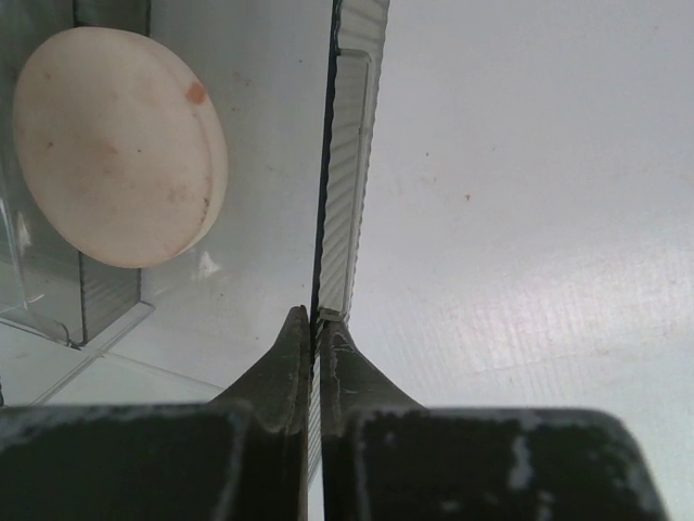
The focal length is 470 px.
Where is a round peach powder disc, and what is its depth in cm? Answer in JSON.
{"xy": [117, 125], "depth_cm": 17.1}
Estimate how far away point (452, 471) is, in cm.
3.1
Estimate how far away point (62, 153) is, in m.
0.181
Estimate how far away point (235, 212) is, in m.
0.259
